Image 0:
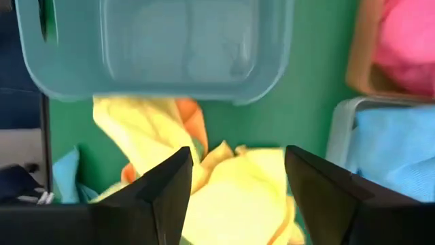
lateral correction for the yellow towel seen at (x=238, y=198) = Right by 17 mm
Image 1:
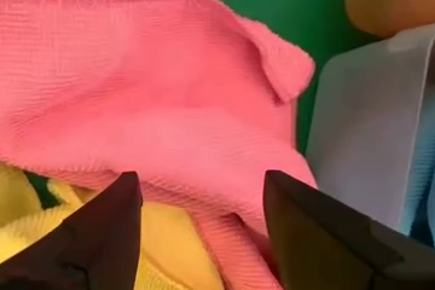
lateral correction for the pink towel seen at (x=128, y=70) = Left
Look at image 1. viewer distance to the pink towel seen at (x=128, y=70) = 152 mm
